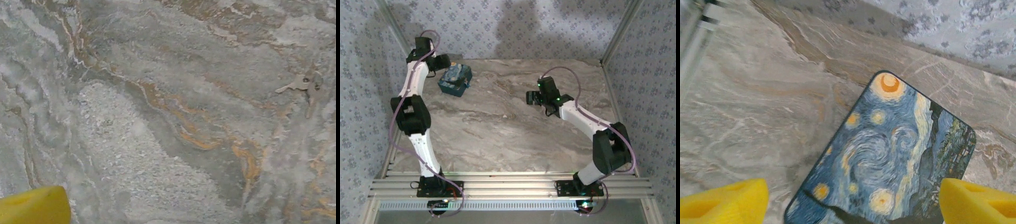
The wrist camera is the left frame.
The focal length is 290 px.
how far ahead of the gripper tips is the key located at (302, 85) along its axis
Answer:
14.7 centimetres.
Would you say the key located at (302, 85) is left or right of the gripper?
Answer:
Right.
